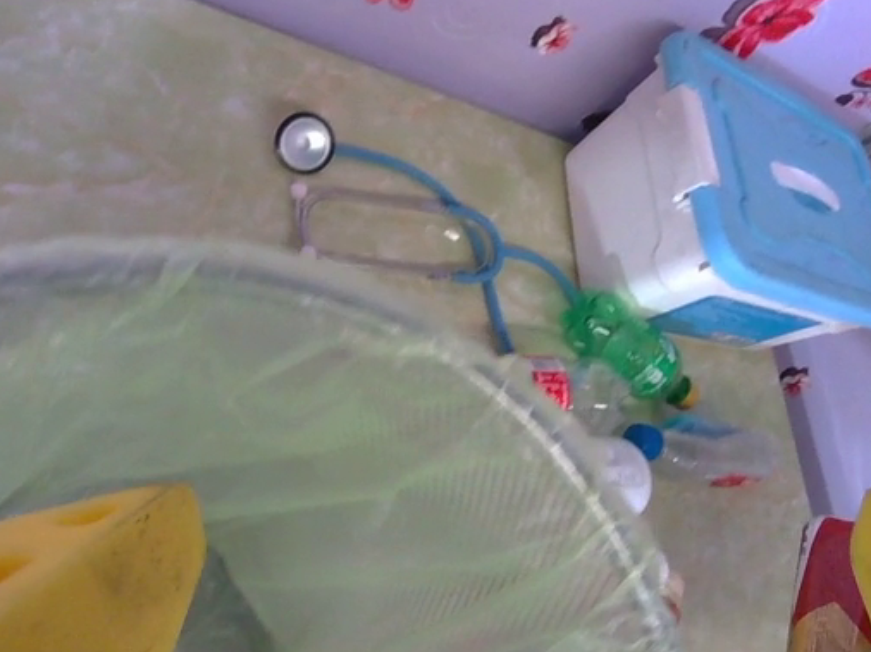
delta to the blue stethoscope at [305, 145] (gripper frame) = Left by 16 cm, then down by 9 cm, then forward by 40 cm
